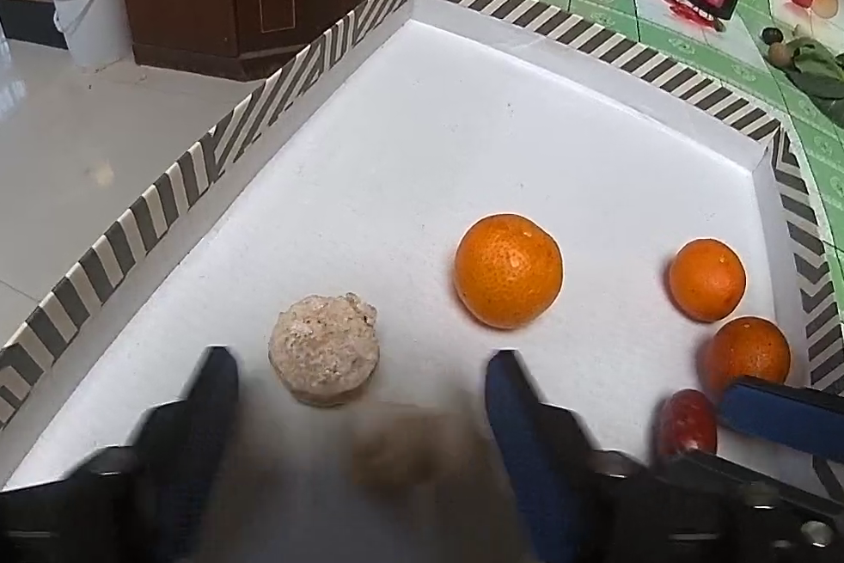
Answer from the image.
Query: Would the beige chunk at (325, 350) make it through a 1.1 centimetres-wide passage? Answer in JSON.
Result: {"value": false}
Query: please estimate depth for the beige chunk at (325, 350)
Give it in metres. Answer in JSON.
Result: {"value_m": 0.130}
